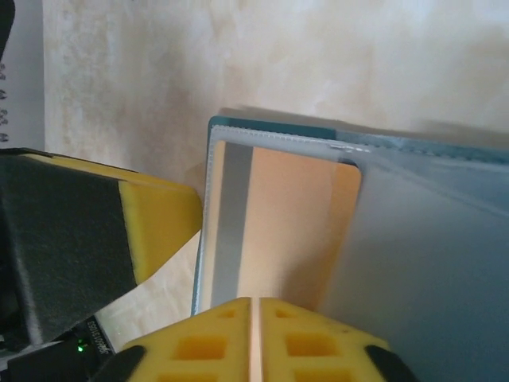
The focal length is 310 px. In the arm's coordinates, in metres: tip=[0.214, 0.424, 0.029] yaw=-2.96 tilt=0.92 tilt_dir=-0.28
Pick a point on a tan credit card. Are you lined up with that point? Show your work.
Tan credit card: pixel (293, 231)
Spot straight below the gripper: (285, 301)
Offset right in the image ≈ 0.003 m
Offset up in the image ≈ 0.024 m
Image right, in the arm's axes = (cos(yaw), sin(yaw)) = (cos(-2.96), sin(-2.96)) = (-0.984, -0.181)
Image up, in the arm's axes = (-sin(yaw), cos(yaw)) = (0.181, -0.984)
Move = offset right * image right + offset up * image up = 0.003 * (-0.984, -0.181) + 0.024 * (0.181, -0.984) = (0.001, -0.024) m
Goal = tip + move = (0.214, 0.424) + (0.001, -0.024) = (0.215, 0.400) m
Distance to move = sqrt(0.001^2 + (-0.024)^2) = 0.024 m
Lined up (within 0.02 m)? 0.024 >= 0.02, so no
